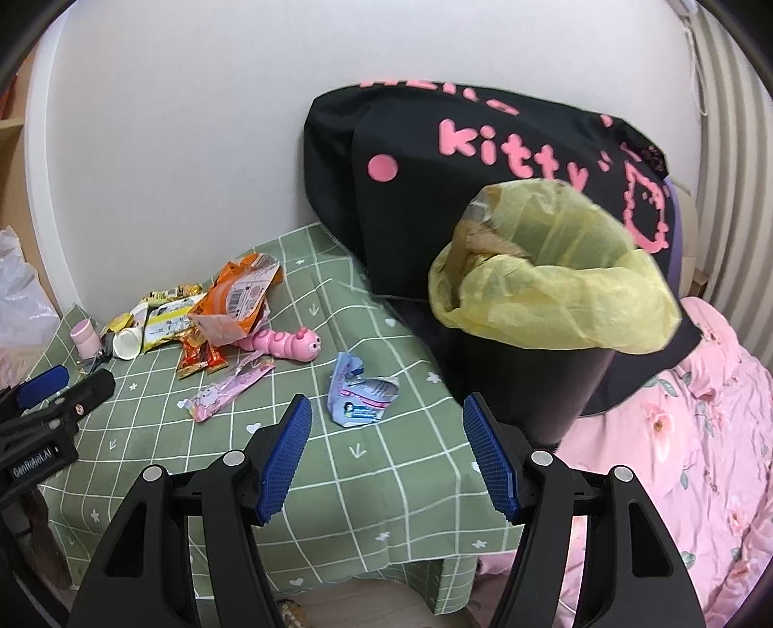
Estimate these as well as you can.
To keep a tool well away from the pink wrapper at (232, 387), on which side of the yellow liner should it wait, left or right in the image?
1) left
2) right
2)
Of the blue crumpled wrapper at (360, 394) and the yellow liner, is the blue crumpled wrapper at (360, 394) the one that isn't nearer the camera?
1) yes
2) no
1)
